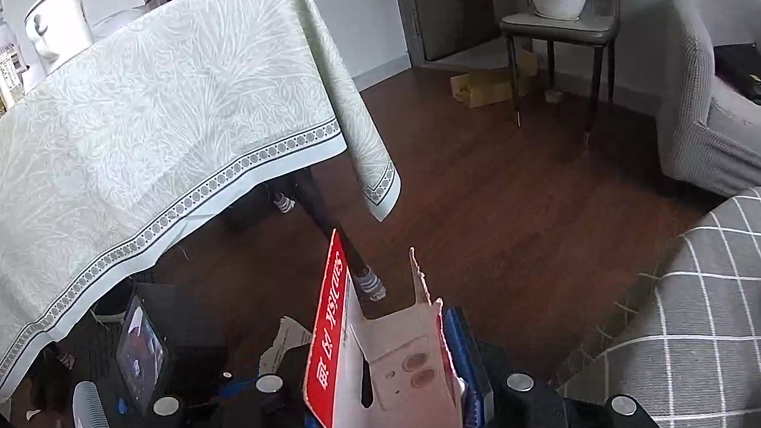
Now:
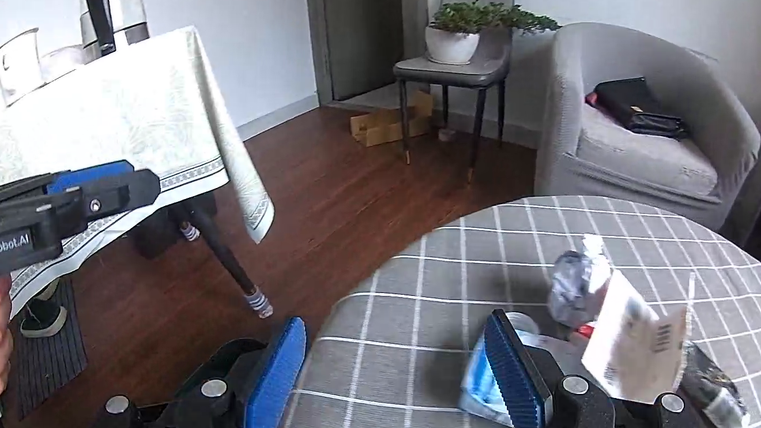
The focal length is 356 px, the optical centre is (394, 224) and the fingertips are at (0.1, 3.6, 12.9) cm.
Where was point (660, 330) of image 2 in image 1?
out of view
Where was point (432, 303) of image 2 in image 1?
[727, 345]
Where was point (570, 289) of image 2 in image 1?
out of view
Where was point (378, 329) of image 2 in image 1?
[685, 394]
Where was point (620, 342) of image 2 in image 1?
out of view
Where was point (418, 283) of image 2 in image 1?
[709, 315]
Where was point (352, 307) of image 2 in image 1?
[647, 362]
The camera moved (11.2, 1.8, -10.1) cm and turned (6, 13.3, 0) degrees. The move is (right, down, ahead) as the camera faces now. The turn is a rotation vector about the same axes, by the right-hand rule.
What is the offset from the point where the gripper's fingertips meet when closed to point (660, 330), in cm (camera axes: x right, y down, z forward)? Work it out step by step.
Match in image 1: out of view, so can't triangulate
Estimated depth ≈ 15.4 cm
Right of the camera ≈ 15.3 cm
Down from the camera ≈ 6.1 cm
Offset = (right, down, depth) − fingertips = (15.3, 6.1, 15.4) − (0.1, 3.6, 12.9) = (15.2, 2.5, 2.5) cm
Between the fingers? no
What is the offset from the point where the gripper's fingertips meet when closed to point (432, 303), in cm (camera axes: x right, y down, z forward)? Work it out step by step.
Match in image 1: (727, 345)
Lens distortion: too large to triangulate
Estimated depth ≈ 23.8 cm
Right of the camera = (x − centre x) × depth / focal length = (432 − 394) × 23.8 / 356 = 2.5 cm
Down from the camera = (y − centre y) × depth / focal length = (303 − 224) × 23.8 / 356 = 5.3 cm
Offset = (right, down, depth) − fingertips = (2.5, 5.3, 23.8) − (0.1, 3.6, 12.9) = (2.4, 1.7, 10.9) cm
Between the fingers? no
